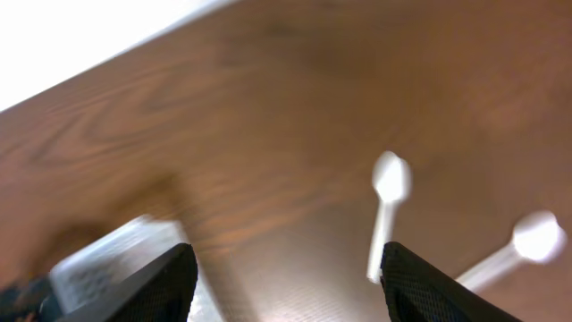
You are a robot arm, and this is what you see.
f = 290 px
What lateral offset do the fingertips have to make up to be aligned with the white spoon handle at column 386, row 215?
Right by 13.5 centimeters.
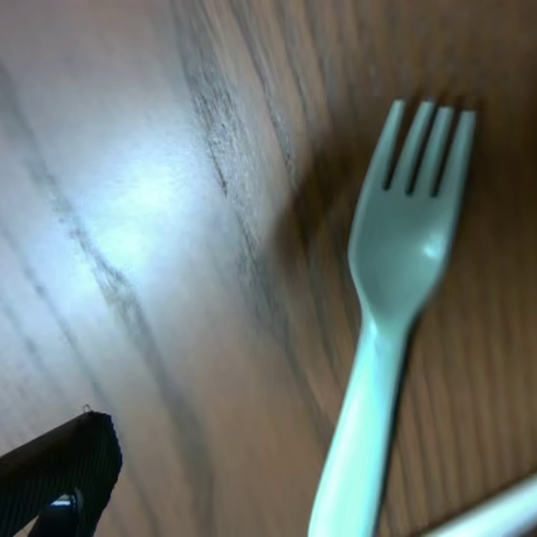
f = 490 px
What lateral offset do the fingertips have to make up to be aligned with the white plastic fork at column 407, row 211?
Right by 1.9 centimeters.
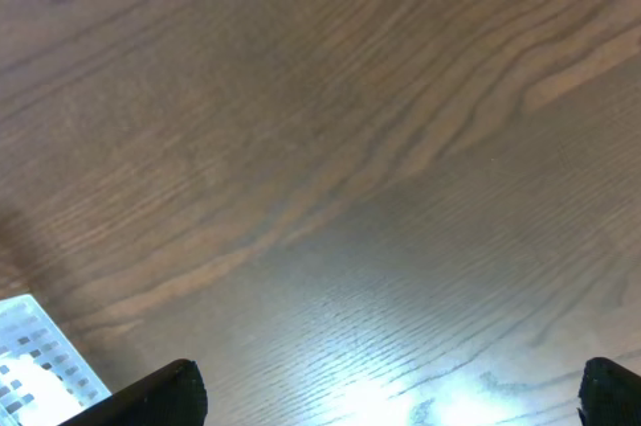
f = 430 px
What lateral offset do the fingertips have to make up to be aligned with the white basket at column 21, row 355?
Left by 28.3 centimeters.
